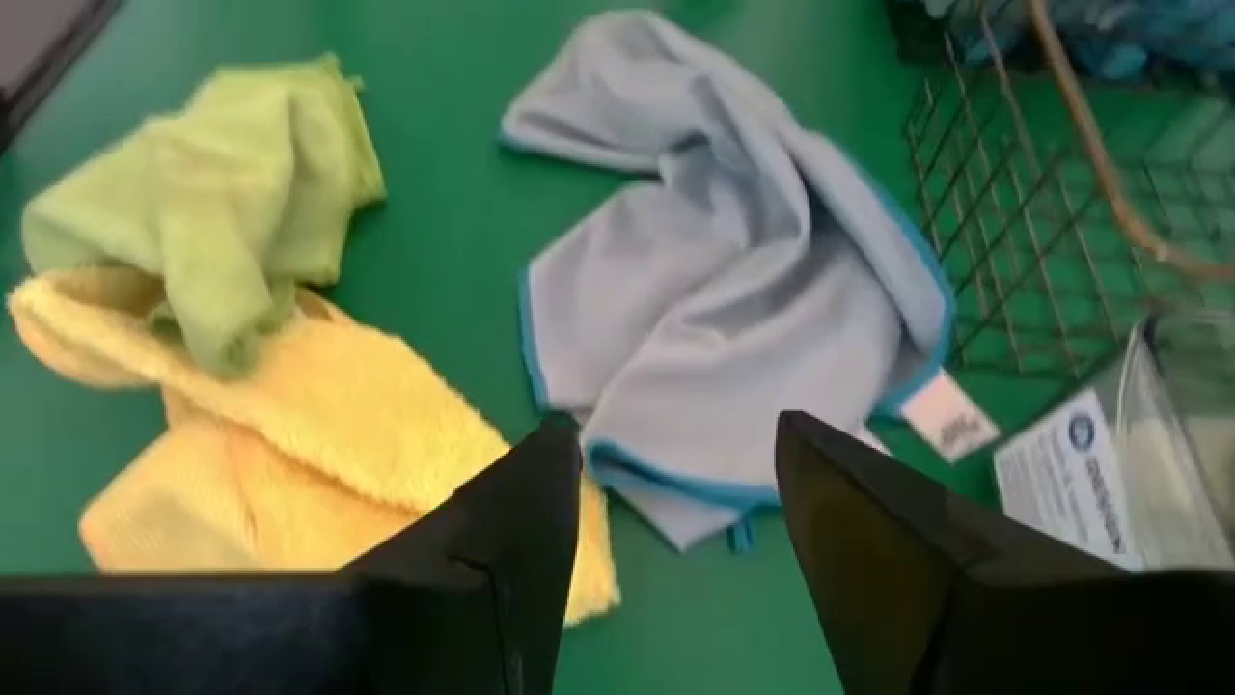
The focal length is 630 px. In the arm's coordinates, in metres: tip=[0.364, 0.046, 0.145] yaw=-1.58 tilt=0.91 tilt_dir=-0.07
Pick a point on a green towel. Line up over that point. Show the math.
Green towel: at (213, 184)
Where the gripper would land: (618, 598)
Error right in the image ~ -0.150 m
Error up in the image ~ 0.125 m
Image right, in the arm's axes = (cos(yaw), sin(yaw)) = (cos(-1.58), sin(-1.58)) = (-0.009, -1.000)
Image up, in the arm's axes = (-sin(yaw), cos(yaw)) = (1.000, -0.009)
Move = error right * image right + error up * image up = -0.150 * (-0.009, -1.000) + 0.125 * (1.000, -0.009) = (0.126, 0.149) m
Goal = tip + move = (0.364, 0.046) + (0.126, 0.149) = (0.490, 0.195) m
Length of the move = sqrt(0.126**2 + 0.149**2) = 0.195 m
Lined up before moving (within 0.02 m)? 0.195 >= 0.02, so no
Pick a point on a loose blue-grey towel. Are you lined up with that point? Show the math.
Loose blue-grey towel: at (734, 290)
Where the gripper would land: (618, 598)
Error right in the image ~ 0.051 m
Error up in the image ~ 0.125 m
Image right, in the arm's axes = (cos(yaw), sin(yaw)) = (cos(-1.58), sin(-1.58)) = (-0.009, -1.000)
Image up, in the arm's axes = (-sin(yaw), cos(yaw)) = (1.000, -0.009)
Move = error right * image right + error up * image up = 0.051 * (-0.009, -1.000) + 0.125 * (1.000, -0.009) = (0.125, -0.052) m
Goal = tip + move = (0.364, 0.046) + (0.125, -0.052) = (0.489, -0.006) m
Length of the move = sqrt(0.125**2 + (-0.052)**2) = 0.135 m
Lined up (within 0.02 m)? 0.135 >= 0.02, so no
